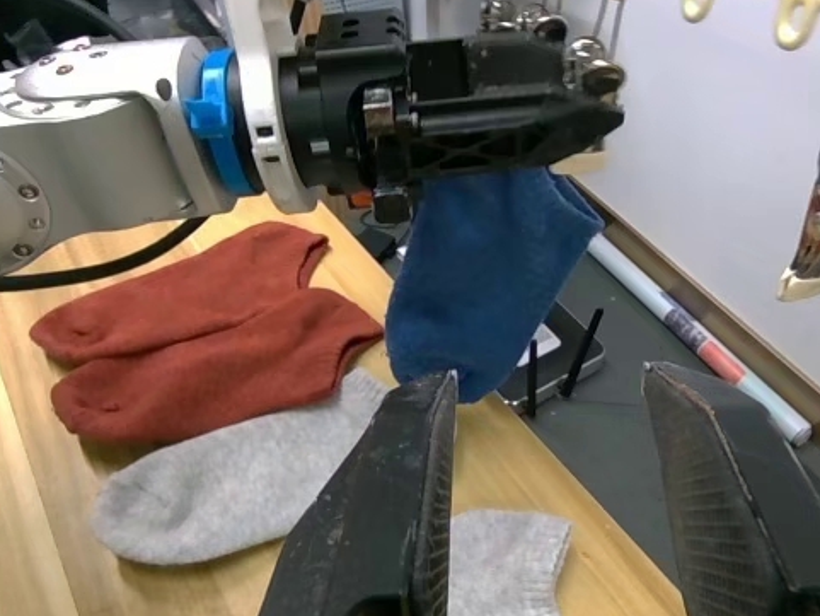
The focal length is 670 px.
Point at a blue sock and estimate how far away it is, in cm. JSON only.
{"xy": [500, 238], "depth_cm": 32.1}
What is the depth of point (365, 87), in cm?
23.0
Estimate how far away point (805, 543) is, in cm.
6.1
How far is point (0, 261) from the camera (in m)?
0.232
